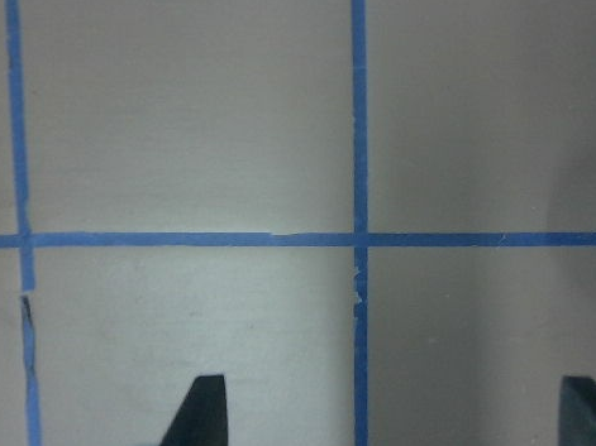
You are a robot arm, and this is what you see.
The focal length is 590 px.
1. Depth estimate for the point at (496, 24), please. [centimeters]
41.3 cm
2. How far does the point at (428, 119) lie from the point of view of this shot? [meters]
0.425 m
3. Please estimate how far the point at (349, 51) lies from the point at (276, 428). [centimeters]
29.3 cm
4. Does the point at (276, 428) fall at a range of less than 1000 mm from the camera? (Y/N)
Y
